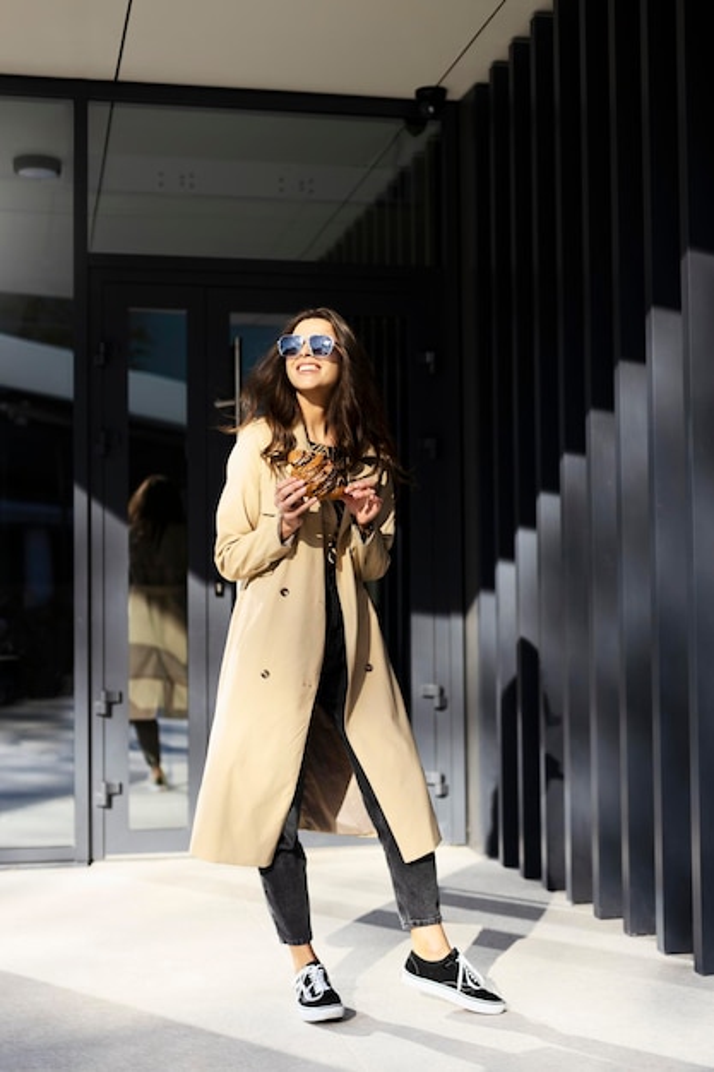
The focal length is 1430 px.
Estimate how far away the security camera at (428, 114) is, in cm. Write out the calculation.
Edge pixels: (436, 84), (416, 136)
Real size: about 21.8 cm
Size in pixels = sqrt((436 - 416)^2 + (136 - 84)^2) = 56 px
Distance from the camera = focal length * real size / size in pixels = 1430 * 21.8 / 56 = 556.7 cm
